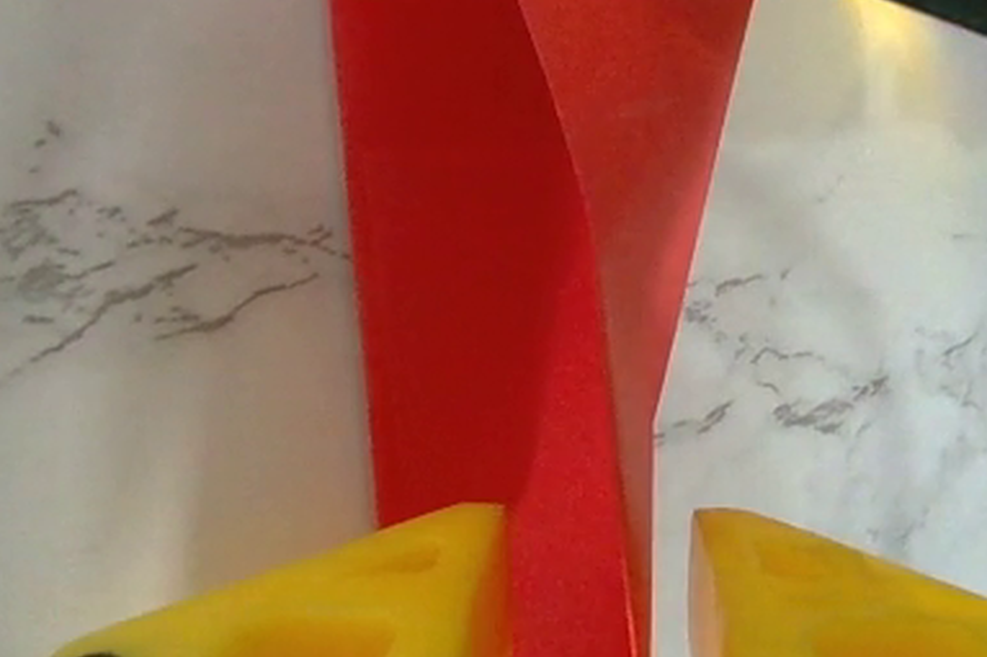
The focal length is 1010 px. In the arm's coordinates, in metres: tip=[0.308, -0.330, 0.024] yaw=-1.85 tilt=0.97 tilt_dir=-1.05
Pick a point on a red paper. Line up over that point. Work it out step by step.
Red paper: at (529, 96)
Where the gripper would land: (526, 544)
Offset right in the image ≈ -0.006 m
Offset up in the image ≈ 0.045 m
Image right, in the arm's axes = (cos(yaw), sin(yaw)) = (cos(-1.85), sin(-1.85)) = (-0.276, -0.961)
Image up, in the arm's axes = (-sin(yaw), cos(yaw)) = (0.961, -0.276)
Move = offset right · image right + offset up · image up = -0.006 · (-0.276, -0.961) + 0.045 · (0.961, -0.276) = (0.045, -0.007) m
Goal = tip + move = (0.308, -0.330) + (0.045, -0.007) = (0.353, -0.337) m
Distance to move = √(0.045² + (-0.007)²) = 0.046 m
Lined up before moving (within 0.02 m)? 0.046 ≥ 0.02, so no
